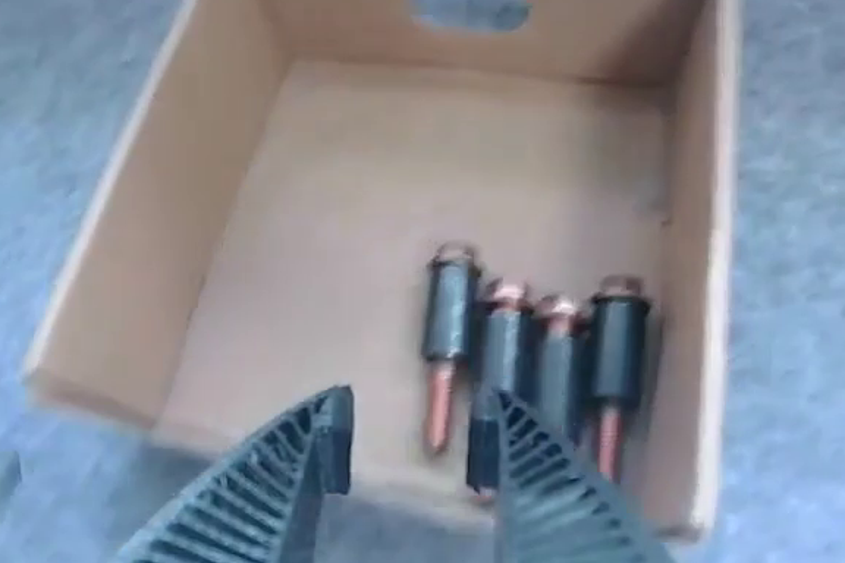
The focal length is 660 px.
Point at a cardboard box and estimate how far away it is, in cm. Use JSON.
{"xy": [320, 134], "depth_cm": 30.3}
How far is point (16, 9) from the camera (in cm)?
37.5
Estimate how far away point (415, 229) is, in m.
0.274
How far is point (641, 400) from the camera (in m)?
0.218
